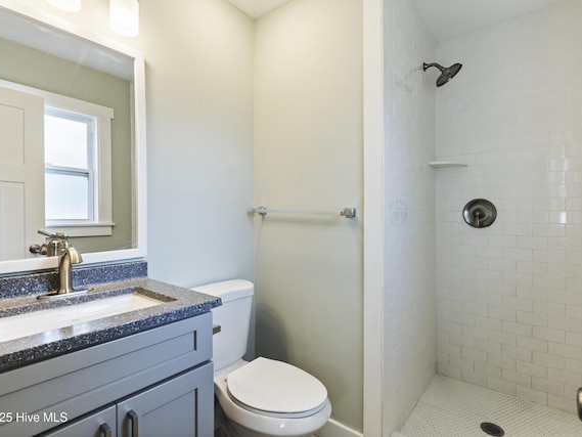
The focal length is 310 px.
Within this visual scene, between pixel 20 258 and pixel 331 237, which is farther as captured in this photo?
pixel 331 237

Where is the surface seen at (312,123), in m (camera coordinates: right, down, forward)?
(0.12, -0.53, 1.71)

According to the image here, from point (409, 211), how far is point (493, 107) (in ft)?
3.32

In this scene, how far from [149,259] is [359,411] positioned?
4.22ft

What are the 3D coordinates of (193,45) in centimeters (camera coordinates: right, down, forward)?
(-52, -93, 168)

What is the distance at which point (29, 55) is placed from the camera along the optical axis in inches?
47.0

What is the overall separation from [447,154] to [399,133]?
32.1 inches

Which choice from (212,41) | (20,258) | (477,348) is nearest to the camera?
(20,258)

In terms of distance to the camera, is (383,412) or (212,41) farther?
(212,41)

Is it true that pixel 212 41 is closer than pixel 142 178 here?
No

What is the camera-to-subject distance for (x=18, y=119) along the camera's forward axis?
1165 mm

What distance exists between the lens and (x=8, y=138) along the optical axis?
1.14 metres

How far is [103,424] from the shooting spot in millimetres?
848

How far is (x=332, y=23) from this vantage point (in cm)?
162

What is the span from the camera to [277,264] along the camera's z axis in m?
1.90

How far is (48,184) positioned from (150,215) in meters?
0.40

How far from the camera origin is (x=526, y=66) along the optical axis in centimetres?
189

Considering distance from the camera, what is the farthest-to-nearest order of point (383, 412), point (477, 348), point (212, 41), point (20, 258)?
point (477, 348), point (212, 41), point (383, 412), point (20, 258)

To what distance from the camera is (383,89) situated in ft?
4.70

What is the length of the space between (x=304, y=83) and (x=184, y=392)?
158cm

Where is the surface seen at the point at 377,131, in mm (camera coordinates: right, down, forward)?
(414, -412, 1437)

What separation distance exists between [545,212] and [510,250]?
0.31 m

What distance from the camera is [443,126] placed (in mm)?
2205
